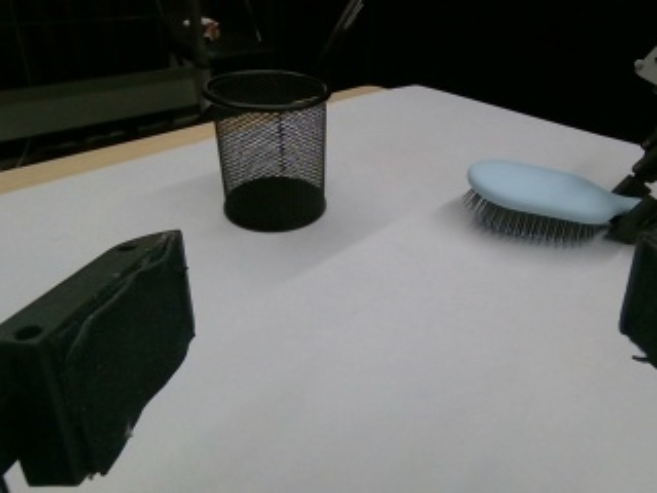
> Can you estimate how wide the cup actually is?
About 3 in, judging by the image.
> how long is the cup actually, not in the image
5 in or so.
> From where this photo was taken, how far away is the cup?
11 in from the camera.
